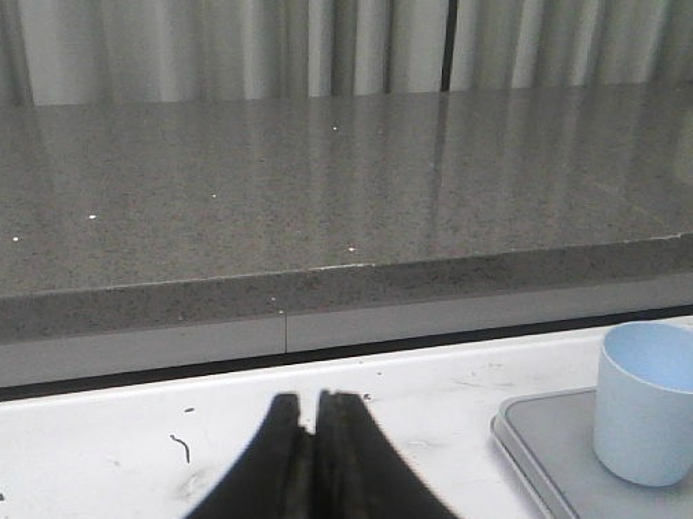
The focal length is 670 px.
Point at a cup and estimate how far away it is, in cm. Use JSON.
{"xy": [647, 408], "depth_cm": 38.7}
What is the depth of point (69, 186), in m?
0.739
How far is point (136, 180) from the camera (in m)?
0.753
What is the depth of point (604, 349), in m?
0.407
